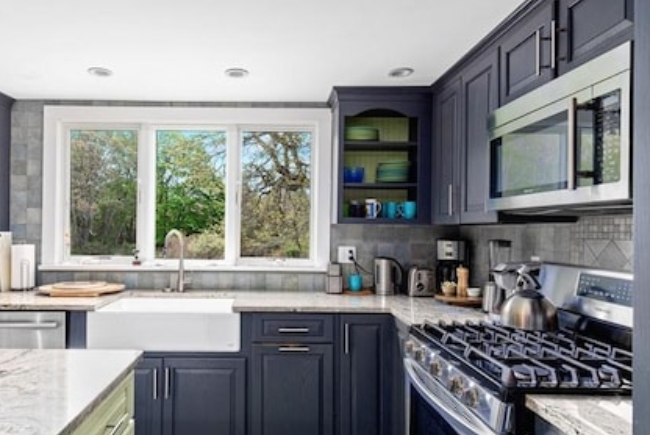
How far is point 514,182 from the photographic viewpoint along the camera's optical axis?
219 centimetres

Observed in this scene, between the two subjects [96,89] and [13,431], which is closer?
[13,431]

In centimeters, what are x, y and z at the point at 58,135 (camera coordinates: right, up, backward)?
(-191, 59, -343)

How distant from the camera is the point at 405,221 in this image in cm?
339

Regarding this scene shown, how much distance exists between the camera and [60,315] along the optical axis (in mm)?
2721

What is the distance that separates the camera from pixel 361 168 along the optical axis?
352cm

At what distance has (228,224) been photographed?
362cm

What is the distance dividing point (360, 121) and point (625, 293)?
216cm

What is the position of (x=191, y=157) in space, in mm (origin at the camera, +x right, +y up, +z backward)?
(-988, 442, -3625)

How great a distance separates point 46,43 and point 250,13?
1.09 metres

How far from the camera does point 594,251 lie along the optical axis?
85.7 inches

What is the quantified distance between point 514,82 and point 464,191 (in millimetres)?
715

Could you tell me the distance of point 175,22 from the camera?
2185 millimetres

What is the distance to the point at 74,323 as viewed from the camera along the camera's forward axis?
274cm

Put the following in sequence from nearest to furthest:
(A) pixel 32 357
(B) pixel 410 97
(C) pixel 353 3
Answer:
1. (A) pixel 32 357
2. (C) pixel 353 3
3. (B) pixel 410 97

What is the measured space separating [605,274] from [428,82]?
1.69m

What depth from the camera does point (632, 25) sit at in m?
1.55

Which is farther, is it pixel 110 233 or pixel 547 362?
pixel 110 233

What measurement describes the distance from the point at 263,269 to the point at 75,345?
52.2 inches

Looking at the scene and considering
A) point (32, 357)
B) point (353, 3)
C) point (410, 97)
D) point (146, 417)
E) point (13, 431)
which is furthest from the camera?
point (410, 97)

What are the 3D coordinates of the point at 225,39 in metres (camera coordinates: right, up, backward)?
(-0.48, 0.85, -2.40)

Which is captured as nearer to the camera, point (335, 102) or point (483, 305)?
point (483, 305)

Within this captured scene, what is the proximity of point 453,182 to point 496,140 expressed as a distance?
1.96 ft
